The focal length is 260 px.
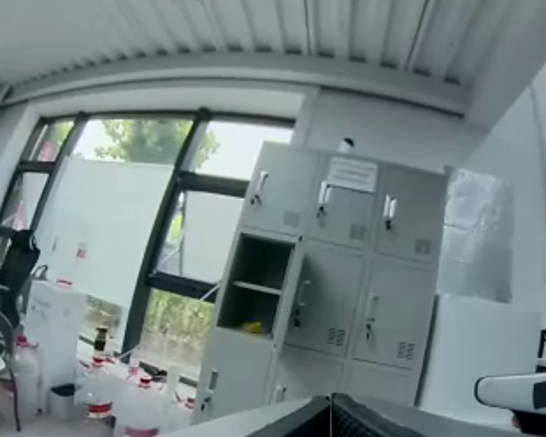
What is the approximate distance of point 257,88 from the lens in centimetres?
200.4

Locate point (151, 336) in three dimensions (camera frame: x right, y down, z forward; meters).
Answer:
(-0.969, 0.875, 1.891)

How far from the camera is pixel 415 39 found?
1465 millimetres

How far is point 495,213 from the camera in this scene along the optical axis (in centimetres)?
103.8

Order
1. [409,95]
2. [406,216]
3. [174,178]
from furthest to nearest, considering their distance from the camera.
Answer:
[174,178] > [409,95] > [406,216]

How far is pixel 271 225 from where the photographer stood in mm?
1152

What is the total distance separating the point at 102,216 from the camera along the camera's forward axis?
2319 millimetres

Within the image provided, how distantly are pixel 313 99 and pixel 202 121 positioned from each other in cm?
101.6

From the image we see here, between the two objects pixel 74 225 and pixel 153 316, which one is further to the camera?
pixel 153 316

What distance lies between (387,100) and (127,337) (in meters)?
2.589

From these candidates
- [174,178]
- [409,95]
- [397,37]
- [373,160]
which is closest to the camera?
[373,160]

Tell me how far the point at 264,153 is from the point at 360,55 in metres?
1.207

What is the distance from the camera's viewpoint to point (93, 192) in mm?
2436

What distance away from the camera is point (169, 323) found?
189.4 centimetres

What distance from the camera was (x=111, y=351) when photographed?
1.683 m

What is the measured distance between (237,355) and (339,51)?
2.036 m

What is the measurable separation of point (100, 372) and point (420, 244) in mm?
1900

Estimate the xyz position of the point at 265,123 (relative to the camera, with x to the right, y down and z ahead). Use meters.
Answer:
(-0.070, -0.809, 2.273)

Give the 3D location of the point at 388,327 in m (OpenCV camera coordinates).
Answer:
(0.449, 0.422, 0.911)

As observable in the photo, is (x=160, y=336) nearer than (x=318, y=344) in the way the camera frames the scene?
No

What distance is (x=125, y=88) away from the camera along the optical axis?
2.333 metres

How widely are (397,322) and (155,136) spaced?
8.450 feet

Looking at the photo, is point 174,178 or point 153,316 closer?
point 153,316
